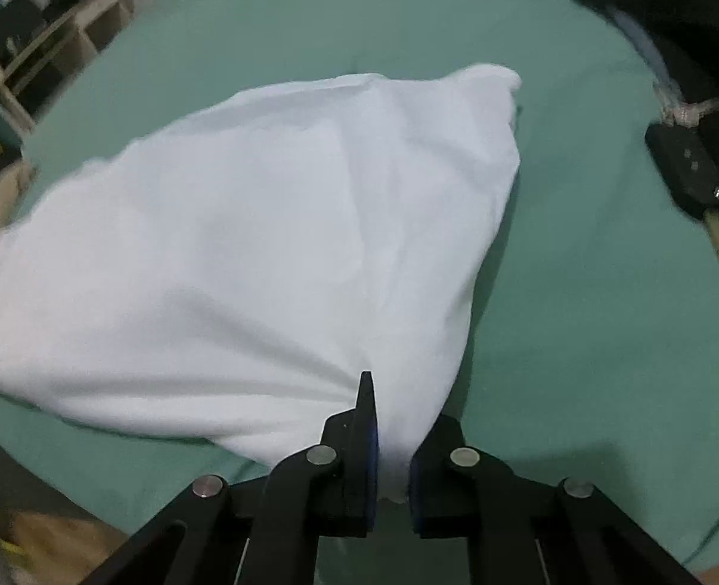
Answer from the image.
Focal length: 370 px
Q: Say the depth of the spot at x=703, y=371. Measure in cm. No need to be exact. Just the number.
A: 9
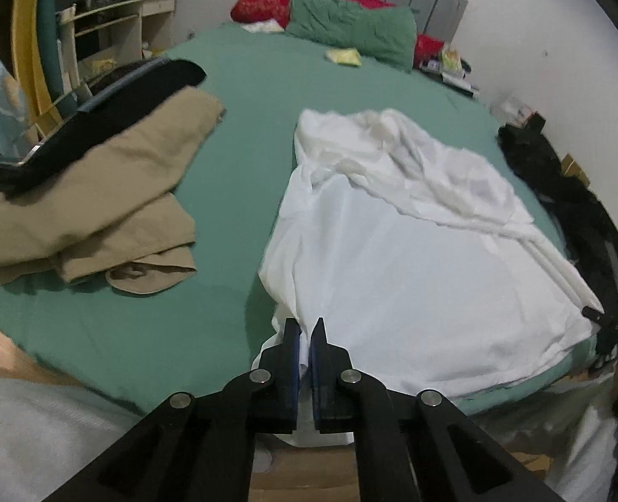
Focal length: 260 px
Q: Say the depth of the spot at x=332, y=277. Measure in cm. No need to be exact. Just the number.
A: 19
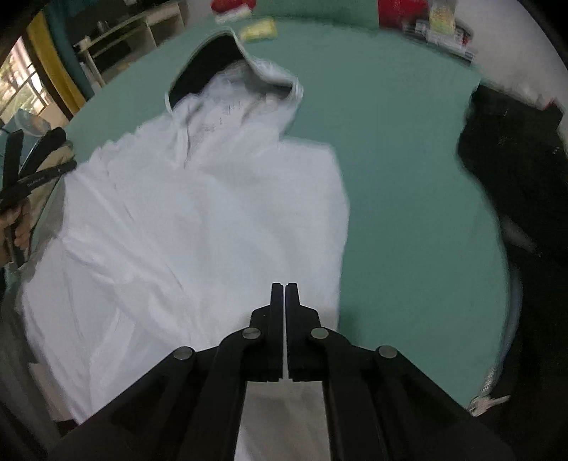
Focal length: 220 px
Q: Say the depth of the spot at x=292, y=354. Measure in cm. No need to be exact. Just the number.
A: 7
